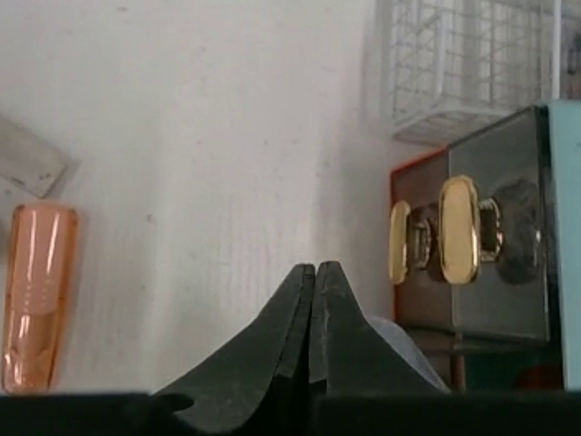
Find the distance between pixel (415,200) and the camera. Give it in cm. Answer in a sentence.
Pixel (415,200) lies at roughly 31.5 cm from the camera.
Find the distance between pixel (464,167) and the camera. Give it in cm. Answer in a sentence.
Pixel (464,167) lies at roughly 25.8 cm from the camera.
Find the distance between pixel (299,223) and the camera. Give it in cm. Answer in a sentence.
Pixel (299,223) lies at roughly 33.8 cm from the camera.
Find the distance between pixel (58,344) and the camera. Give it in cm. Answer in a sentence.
Pixel (58,344) lies at roughly 30.0 cm from the camera.
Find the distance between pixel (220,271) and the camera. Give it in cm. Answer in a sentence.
Pixel (220,271) lies at roughly 32.5 cm from the camera.
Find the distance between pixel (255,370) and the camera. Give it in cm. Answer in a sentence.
Pixel (255,370) lies at roughly 8.8 cm from the camera.
